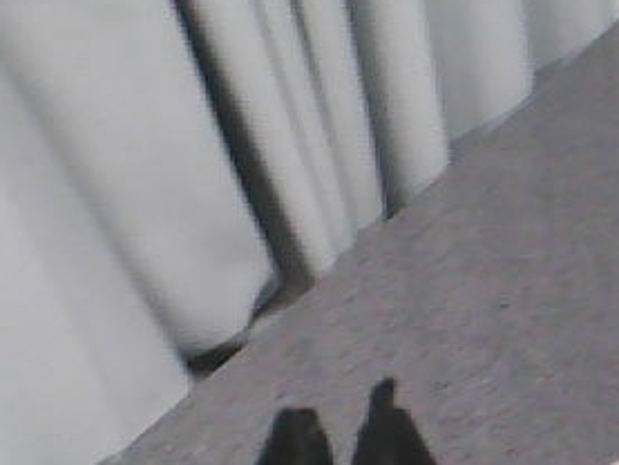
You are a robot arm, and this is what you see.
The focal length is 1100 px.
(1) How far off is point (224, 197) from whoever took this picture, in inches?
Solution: roughly 25.0 inches
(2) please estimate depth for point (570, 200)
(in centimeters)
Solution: roughly 68.0 centimeters
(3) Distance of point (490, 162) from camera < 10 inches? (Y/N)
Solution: N
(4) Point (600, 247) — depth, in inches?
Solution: roughly 25.2 inches
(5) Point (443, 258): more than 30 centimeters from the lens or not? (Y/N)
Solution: Y
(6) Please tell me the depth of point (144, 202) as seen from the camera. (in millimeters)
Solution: roughly 596 millimeters
